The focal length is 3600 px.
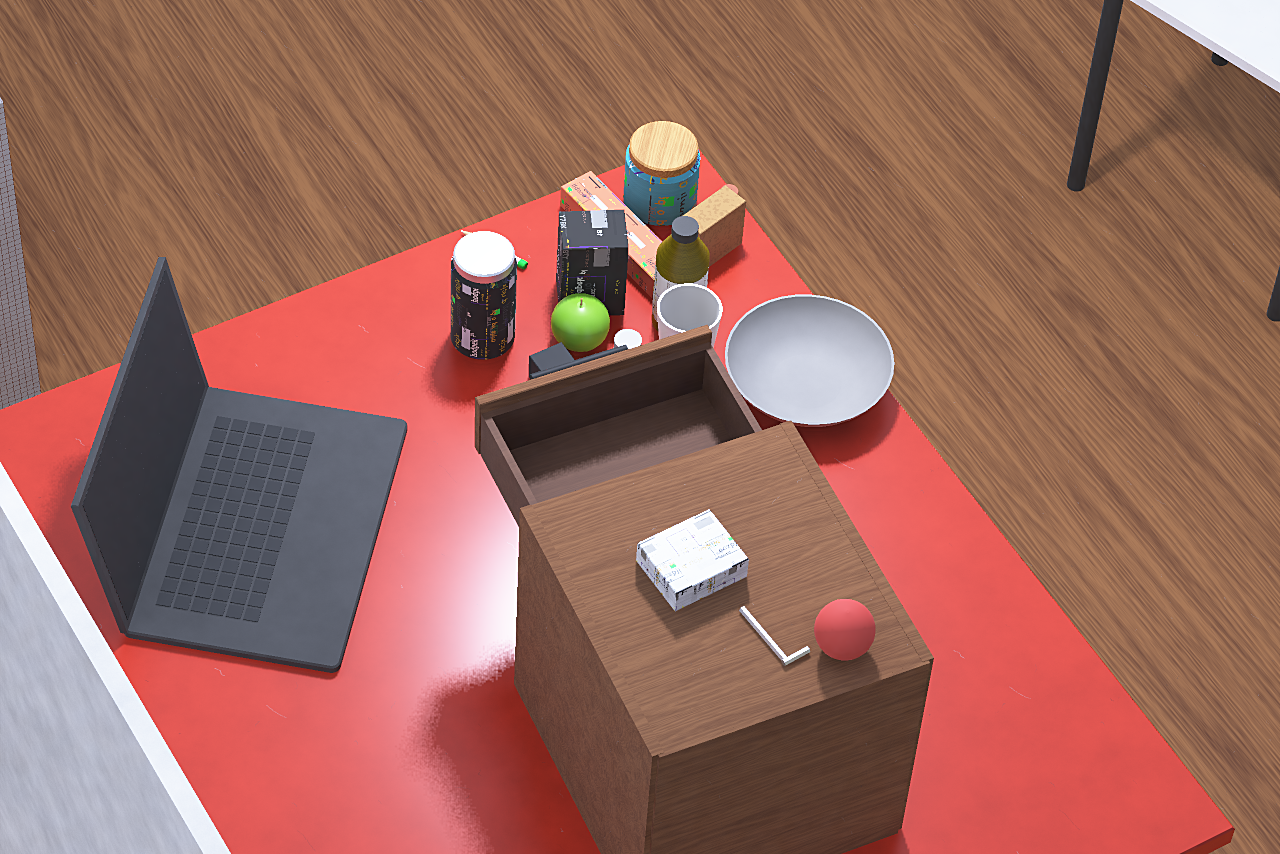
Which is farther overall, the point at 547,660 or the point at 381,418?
the point at 381,418

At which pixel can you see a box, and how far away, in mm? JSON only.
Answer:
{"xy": [593, 256], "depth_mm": 4036}

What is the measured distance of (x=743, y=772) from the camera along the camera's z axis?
3466 millimetres

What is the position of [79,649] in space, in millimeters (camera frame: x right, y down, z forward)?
(-490, 194, 3147)

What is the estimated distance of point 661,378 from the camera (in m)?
3.739

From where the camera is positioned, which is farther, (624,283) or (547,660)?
(624,283)

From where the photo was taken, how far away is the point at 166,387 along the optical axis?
3.875 metres

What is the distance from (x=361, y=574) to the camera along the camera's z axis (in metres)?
3.856

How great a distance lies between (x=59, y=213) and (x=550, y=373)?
6.209 feet

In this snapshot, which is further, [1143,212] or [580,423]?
[1143,212]

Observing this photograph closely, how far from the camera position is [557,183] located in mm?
5520

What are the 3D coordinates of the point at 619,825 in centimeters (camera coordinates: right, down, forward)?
(-2.0, 39.4, 356.3)

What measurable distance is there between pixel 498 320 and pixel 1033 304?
5.197ft

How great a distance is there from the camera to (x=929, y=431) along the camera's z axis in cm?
524.5

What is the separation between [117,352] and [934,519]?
171.8 cm

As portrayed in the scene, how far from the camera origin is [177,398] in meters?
3.911

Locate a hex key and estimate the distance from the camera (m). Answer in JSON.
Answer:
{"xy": [771, 642], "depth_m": 3.460}

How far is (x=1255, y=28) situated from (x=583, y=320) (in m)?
1.524

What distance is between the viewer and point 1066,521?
515.2cm
